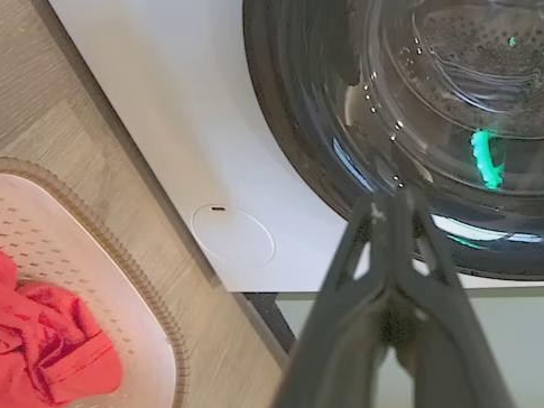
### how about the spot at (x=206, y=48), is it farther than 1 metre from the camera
Nope.

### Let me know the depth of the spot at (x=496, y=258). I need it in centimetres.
54.6 centimetres.

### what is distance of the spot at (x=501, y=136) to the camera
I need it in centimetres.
50.6 centimetres.

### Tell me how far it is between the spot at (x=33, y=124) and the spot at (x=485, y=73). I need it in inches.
17.6 inches.

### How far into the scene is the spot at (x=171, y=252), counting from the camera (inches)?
30.7 inches.

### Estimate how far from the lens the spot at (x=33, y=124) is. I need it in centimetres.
60.7 centimetres.

